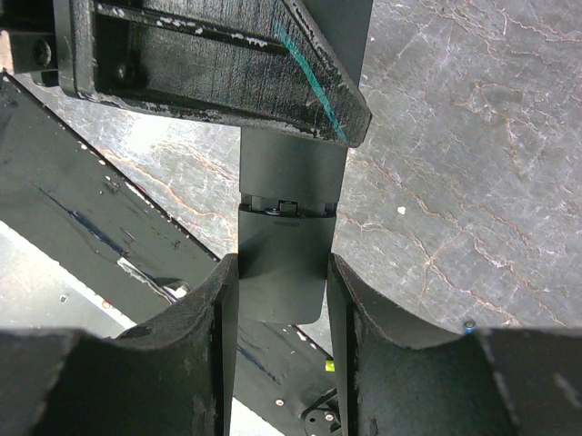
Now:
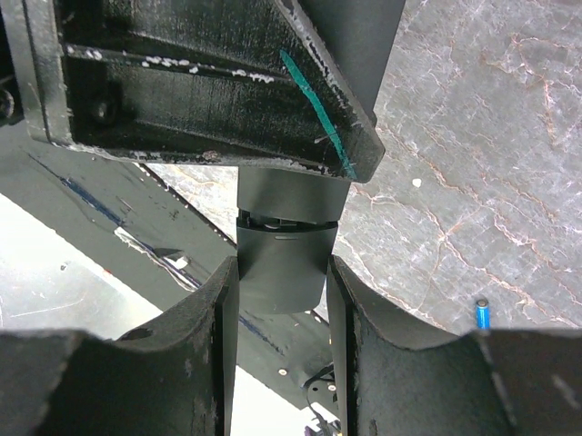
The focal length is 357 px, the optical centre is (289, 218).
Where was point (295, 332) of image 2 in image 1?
[291, 361]
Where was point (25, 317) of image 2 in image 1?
hidden
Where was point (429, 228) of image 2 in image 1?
[415, 252]
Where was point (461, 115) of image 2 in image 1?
[437, 149]
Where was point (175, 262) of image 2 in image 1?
[174, 291]
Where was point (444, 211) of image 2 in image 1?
[428, 236]
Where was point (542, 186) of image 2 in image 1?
[514, 211]
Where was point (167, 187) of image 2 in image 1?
[170, 218]
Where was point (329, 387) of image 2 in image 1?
[326, 417]
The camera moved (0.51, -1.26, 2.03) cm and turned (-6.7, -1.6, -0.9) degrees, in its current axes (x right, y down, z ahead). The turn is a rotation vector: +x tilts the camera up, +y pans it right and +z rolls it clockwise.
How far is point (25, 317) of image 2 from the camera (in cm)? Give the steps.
Match in image 1: hidden, so can't triangulate
Estimated depth: about 38.2 cm
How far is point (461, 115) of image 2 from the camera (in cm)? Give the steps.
Match in image 1: (437, 149)
Lens distortion: small
With the camera's turn undone = (437, 149) rotated by (6.7, 1.6, 0.9) degrees = (455, 106)
Shift in y = 106 - 115 = -9 px, too small to triangulate
Estimated depth: about 25.0 cm
